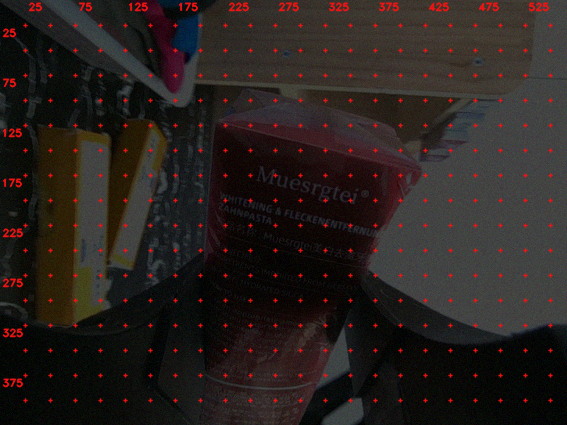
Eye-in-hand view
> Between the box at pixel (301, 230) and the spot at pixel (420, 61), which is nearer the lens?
The box at pixel (301, 230).
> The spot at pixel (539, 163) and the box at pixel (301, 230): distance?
~37.1 inches.
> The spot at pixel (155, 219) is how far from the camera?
~21.9 inches.
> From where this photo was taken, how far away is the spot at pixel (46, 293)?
~12.8 inches.
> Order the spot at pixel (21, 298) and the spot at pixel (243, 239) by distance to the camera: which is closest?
The spot at pixel (243, 239).
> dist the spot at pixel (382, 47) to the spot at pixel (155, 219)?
~16.2 inches.
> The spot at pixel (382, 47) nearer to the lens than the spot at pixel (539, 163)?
Yes.
